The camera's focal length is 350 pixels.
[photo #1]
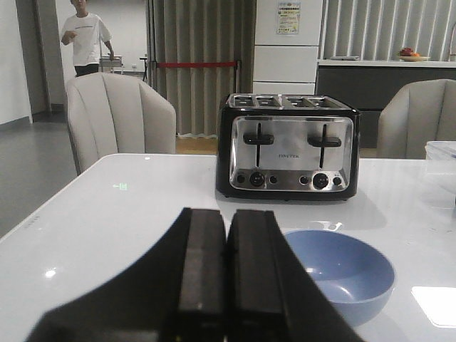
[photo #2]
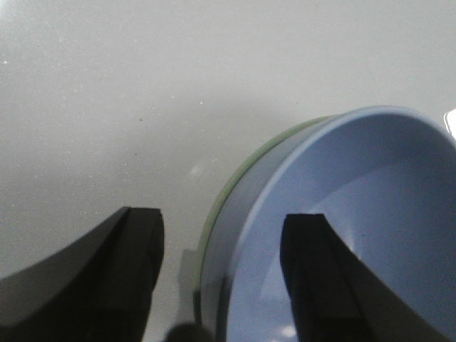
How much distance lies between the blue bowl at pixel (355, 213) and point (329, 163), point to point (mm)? 35 mm
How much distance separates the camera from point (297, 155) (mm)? 124 mm
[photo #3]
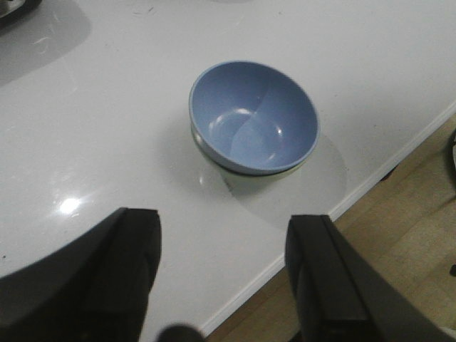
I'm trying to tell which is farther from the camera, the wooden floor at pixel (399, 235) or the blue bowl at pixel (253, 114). The wooden floor
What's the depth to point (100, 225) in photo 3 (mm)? 100 mm
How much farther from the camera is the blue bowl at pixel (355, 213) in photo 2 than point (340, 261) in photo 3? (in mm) 90 mm
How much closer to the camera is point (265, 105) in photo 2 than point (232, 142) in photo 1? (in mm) 426 mm
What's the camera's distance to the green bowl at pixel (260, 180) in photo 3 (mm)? 327 mm
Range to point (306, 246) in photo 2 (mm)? 96 mm
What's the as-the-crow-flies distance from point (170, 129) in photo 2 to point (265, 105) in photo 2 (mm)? 54 mm
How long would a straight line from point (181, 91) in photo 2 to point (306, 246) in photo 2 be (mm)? 116 mm
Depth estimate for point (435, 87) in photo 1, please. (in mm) 1623 mm
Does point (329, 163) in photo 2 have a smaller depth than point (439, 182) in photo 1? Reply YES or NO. YES
